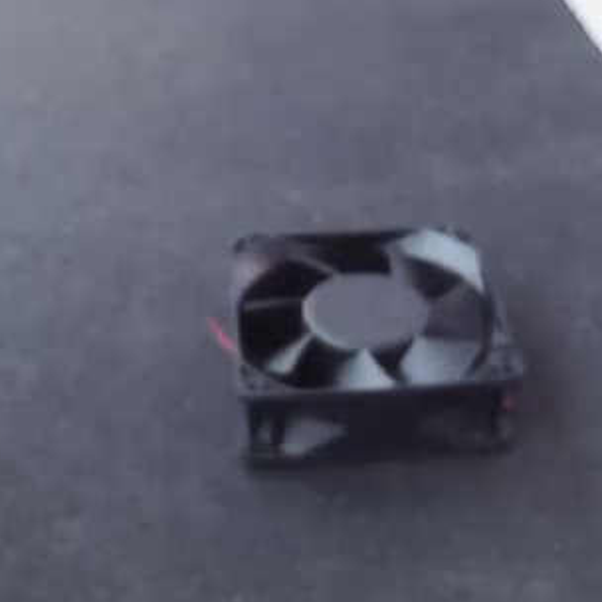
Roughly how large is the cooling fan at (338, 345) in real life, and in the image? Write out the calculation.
Actual size ~ 9.2 cm
Endpoints: (236, 351), (509, 335)
Size in pixels = sqrt((509 - 236)**2 + (351 - 335)**2) = 273 px
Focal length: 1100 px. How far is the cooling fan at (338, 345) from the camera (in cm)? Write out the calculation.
Distance from the camera = focal length * actual size / size in pixels = 1100 * 9.2 / 273 = 37.1 cm
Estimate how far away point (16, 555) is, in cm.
31.8
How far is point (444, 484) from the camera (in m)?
0.343
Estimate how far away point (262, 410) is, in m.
0.344
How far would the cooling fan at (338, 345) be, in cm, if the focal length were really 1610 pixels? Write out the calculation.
Distance from the camera = focal length * actual size / size in pixels = 1610 * 9.2 / 273 = 54.3 cm
